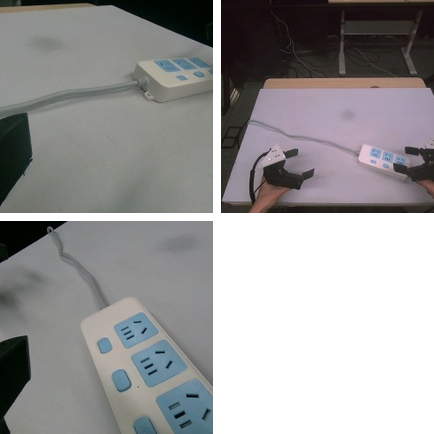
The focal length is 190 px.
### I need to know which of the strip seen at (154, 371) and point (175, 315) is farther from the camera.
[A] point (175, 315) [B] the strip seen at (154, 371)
[A] point (175, 315)

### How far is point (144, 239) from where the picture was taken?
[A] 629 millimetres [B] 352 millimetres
[B] 352 millimetres

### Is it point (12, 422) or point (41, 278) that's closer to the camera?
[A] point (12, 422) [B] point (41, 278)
[A] point (12, 422)

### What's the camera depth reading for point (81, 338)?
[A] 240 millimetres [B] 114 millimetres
[A] 240 millimetres

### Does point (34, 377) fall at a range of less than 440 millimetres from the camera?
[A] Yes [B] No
[A] Yes

